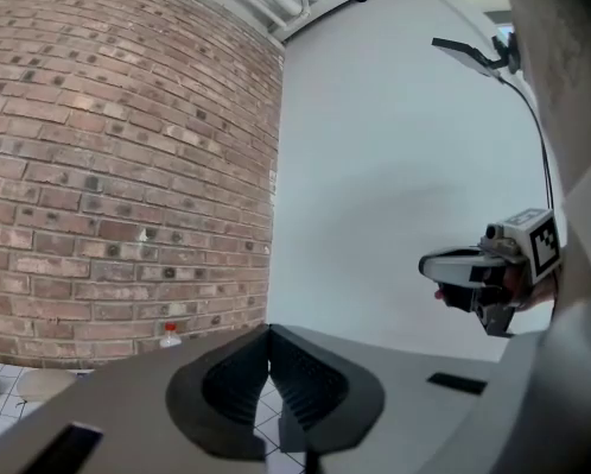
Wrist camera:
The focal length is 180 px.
<question>Between pixel [319, 79] and pixel [369, 256], what's closest to the camera? Answer in JSON.</question>
<answer>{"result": "pixel [369, 256]"}</answer>
<question>Tell which is farther away: pixel [139, 108] or pixel [287, 122]. Answer in JSON.</question>
<answer>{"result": "pixel [287, 122]"}</answer>
<question>From this vantage point, how far off is pixel [114, 337]? Give it in mm. Answer in JSON.</question>
<answer>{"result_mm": 313}</answer>
<question>Depth estimate for pixel [373, 181], please. Give it in mm. Answer in JSON.</question>
<answer>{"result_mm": 591}</answer>
<question>How far is pixel [306, 349] from me, looking through this camera? Give it in mm. Answer in JSON.</question>
<answer>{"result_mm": 80}</answer>
<question>Now find how far pixel [319, 79] is from pixel [287, 122]. Give it in mm. Answer in JSON.</question>
<answer>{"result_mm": 296}</answer>
